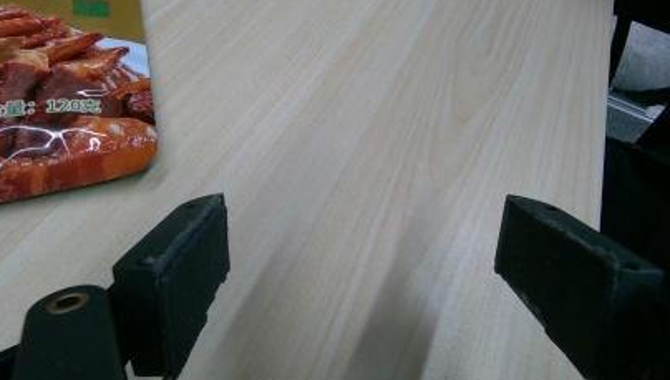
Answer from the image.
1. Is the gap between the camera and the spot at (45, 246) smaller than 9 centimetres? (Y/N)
N
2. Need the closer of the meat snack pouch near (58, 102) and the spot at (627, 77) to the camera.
the meat snack pouch near (58, 102)
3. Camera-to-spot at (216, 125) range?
approximately 15.3 centimetres
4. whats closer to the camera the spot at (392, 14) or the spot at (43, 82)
the spot at (43, 82)
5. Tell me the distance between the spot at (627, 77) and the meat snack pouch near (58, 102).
approximately 162.7 centimetres
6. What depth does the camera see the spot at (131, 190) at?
approximately 13.3 centimetres
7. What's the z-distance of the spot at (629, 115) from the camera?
approximately 115.5 centimetres
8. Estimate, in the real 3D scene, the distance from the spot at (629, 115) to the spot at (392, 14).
approximately 132.2 centimetres
